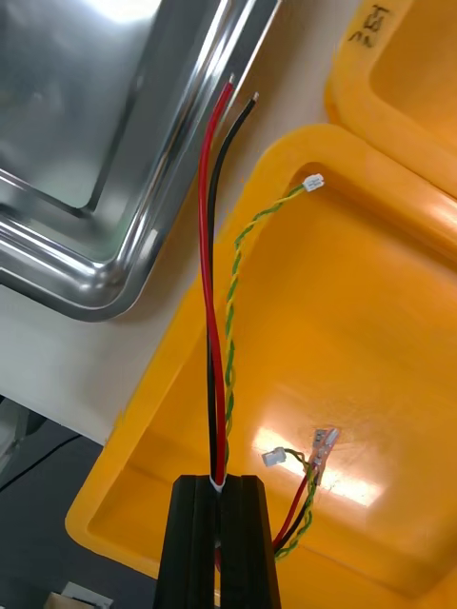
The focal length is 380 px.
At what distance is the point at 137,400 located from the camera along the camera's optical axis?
8.34 inches

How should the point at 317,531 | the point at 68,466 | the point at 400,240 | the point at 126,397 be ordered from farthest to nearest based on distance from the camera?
the point at 68,466
the point at 317,531
the point at 126,397
the point at 400,240

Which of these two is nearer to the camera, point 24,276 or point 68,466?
point 24,276

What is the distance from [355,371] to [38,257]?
0.229 meters

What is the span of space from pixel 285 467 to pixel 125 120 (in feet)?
0.911

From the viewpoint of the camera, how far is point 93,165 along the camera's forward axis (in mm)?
228

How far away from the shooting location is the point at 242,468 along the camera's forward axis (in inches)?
12.14

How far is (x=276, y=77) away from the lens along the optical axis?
20.3 centimetres

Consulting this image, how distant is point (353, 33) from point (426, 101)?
0.088 meters

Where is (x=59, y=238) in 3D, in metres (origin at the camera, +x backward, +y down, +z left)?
(-0.249, -0.044, 0.107)

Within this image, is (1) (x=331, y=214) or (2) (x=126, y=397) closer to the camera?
(1) (x=331, y=214)

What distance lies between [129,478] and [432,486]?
0.245m

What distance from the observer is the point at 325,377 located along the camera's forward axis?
0.880 ft

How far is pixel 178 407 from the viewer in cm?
29.2

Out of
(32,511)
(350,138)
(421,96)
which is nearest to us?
(350,138)

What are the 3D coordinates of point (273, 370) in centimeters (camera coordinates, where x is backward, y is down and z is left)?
(-27.0, 4.8, -3.8)

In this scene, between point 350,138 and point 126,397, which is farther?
point 126,397

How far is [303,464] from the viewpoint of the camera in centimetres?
29.5

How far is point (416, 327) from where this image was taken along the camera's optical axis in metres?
0.248

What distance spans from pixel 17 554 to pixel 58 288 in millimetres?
1656

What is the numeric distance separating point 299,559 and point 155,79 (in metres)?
0.386

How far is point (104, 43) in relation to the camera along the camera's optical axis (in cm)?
20.2

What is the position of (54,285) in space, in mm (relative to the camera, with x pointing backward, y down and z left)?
(-238, -12, 105)
